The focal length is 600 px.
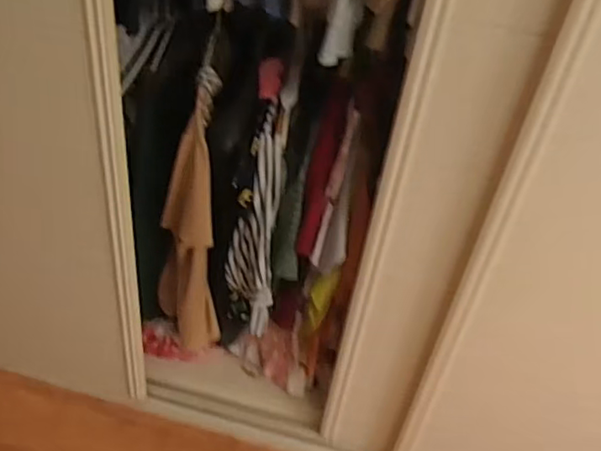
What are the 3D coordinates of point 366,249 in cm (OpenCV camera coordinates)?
(12.6, 4.6, 115.9)

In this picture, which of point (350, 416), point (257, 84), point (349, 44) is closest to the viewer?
point (349, 44)

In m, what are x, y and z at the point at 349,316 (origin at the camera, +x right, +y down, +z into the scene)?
(0.106, 0.198, 1.307)

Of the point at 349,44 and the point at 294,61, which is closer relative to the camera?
the point at 349,44

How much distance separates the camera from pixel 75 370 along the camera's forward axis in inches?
73.87

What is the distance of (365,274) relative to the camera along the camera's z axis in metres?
1.202

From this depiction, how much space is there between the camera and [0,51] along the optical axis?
1.431 metres

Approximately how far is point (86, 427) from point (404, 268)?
0.925 meters

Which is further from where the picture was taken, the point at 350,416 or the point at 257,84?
the point at 350,416

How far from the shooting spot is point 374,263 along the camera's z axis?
117.8 cm

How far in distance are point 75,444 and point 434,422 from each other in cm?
88.2

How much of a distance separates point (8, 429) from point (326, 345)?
82.2 cm

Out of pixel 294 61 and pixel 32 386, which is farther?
pixel 32 386

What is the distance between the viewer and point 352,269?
1.237m

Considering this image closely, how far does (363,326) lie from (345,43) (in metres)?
0.614

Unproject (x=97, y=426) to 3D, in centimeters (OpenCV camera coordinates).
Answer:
(-51.6, 51.0, 153.4)

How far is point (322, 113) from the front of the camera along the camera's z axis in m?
1.158

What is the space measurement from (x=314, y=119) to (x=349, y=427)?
789 millimetres

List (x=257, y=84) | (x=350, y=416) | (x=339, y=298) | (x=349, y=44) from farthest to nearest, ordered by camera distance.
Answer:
1. (x=350, y=416)
2. (x=339, y=298)
3. (x=257, y=84)
4. (x=349, y=44)

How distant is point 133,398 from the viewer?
1.568 metres

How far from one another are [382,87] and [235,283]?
1.733ft

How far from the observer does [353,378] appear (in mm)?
1403

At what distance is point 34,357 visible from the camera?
181.3 centimetres
